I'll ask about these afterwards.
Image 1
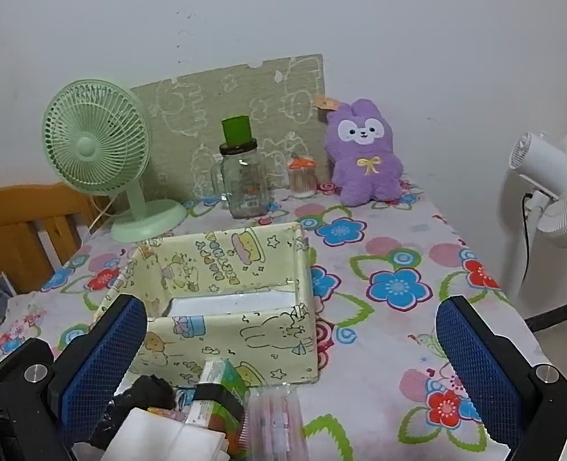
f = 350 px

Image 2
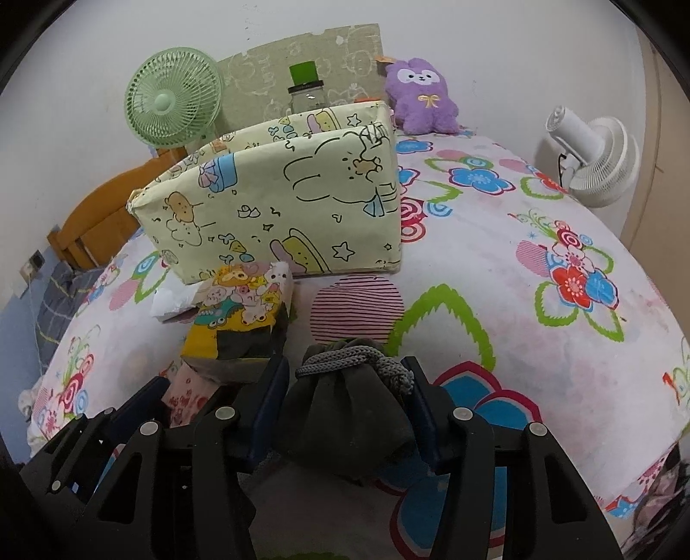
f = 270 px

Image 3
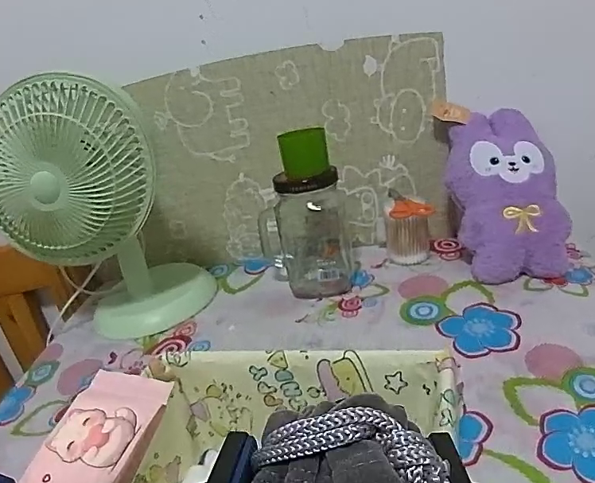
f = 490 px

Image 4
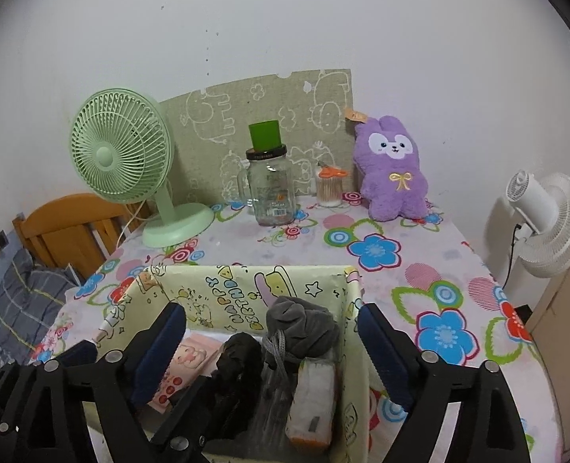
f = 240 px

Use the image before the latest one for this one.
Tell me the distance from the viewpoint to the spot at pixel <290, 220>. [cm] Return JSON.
{"result_cm": 53.2}
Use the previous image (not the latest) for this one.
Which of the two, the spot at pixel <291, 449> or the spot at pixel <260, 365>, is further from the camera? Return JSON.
{"result": "spot at pixel <260, 365>"}
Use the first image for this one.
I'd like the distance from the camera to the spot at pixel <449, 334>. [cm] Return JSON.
{"result_cm": 9.7}
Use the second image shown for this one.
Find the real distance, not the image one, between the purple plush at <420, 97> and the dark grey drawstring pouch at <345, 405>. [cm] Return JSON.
{"result_cm": 55.1}
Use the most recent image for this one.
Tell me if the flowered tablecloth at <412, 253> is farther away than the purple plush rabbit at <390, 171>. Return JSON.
{"result": false}
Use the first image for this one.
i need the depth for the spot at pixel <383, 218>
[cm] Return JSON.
{"result_cm": 57.6}
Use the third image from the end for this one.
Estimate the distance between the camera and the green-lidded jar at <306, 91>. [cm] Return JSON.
{"result_cm": 38.9}
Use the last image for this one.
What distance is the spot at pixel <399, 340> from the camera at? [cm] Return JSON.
{"result_cm": 7.9}
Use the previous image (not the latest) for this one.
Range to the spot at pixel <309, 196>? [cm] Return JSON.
{"result_cm": 52.2}
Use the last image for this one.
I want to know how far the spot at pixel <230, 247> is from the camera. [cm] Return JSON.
{"result_cm": 40.9}
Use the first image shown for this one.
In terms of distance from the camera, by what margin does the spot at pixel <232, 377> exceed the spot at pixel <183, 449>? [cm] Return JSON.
{"result_cm": 7.9}
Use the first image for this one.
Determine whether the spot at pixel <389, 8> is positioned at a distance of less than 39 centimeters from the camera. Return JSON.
{"result": false}
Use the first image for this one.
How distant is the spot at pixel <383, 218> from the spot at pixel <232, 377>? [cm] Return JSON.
{"result_cm": 39.5}
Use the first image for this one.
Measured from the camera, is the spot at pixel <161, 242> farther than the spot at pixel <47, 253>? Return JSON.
{"result": false}
